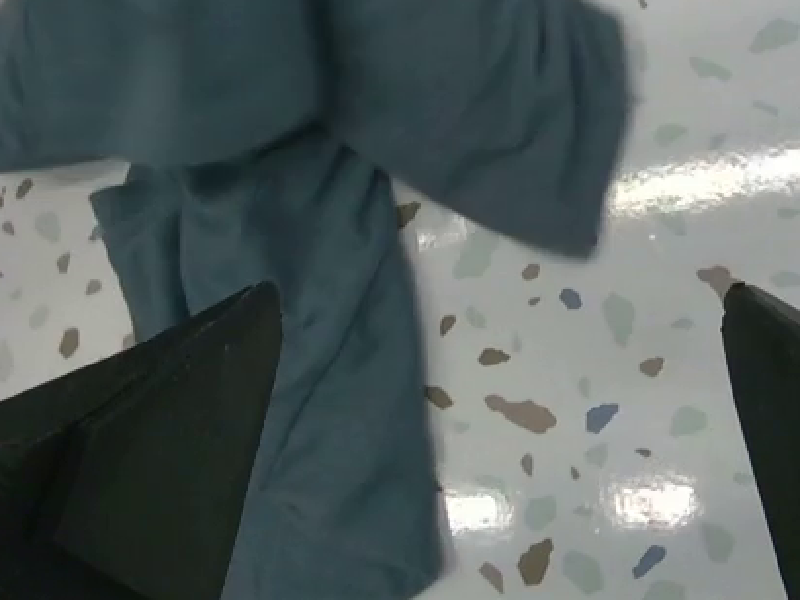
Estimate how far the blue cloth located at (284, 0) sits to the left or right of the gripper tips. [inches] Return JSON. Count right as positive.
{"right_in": -3.4}
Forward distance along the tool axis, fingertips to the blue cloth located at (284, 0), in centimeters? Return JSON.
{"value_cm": 17.5}
